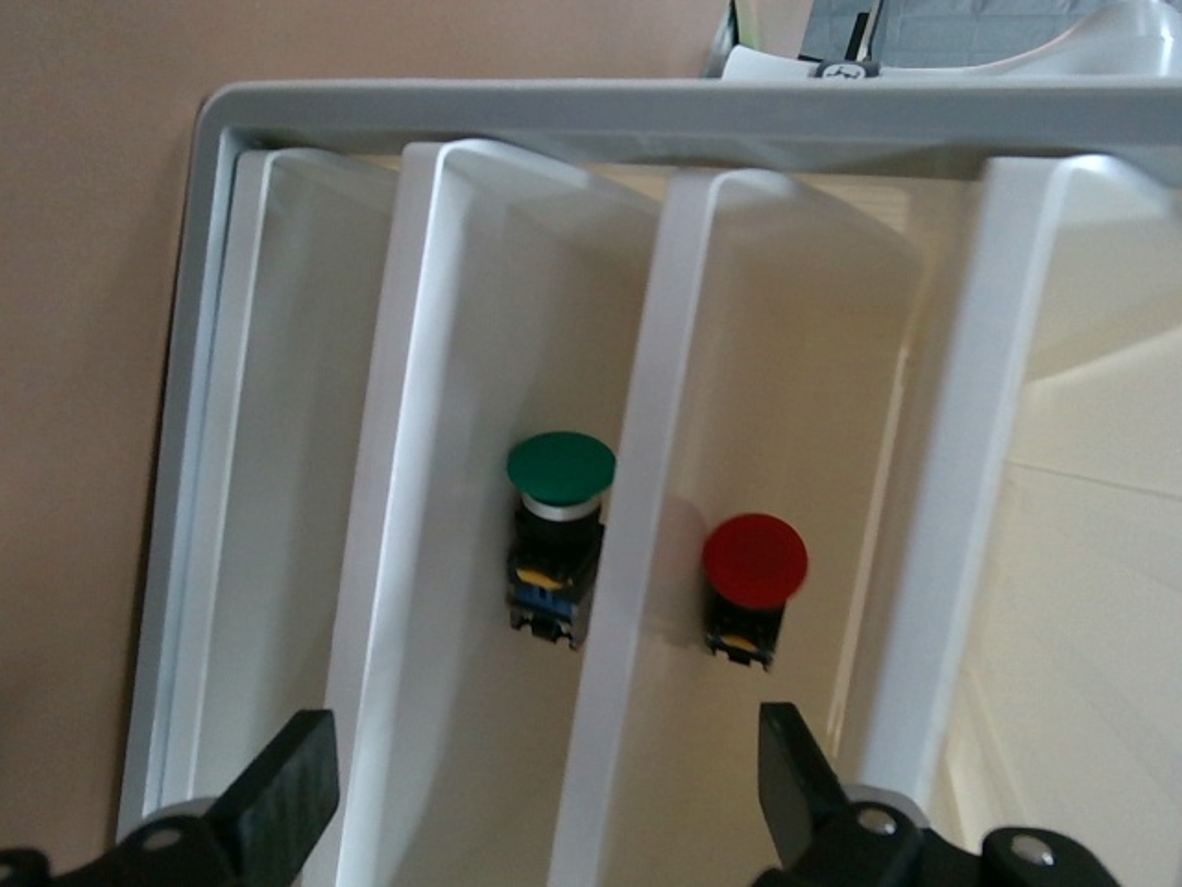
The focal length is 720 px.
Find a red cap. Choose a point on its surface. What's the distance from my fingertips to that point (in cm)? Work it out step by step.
Where the fingertips would meet: pixel (551, 722), depth ≈ 16.4 cm
Red cap: pixel (752, 558), depth ≈ 26.5 cm
Forward = object depth - fingertip depth = 26.5 - 16.4 = 10.1 cm
Right of the fingertips ≈ 6.8 cm
Down from the fingertips ≈ -2.2 cm
Straight-line distance = √(forward² + right² + down²) = √(10.1² + 6.8² + (-2.2)²) = 12.4 cm
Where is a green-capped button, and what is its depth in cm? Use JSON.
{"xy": [556, 466], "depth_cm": 24.8}
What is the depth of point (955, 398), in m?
0.134
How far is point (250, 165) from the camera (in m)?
0.206
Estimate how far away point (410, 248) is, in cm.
18.2
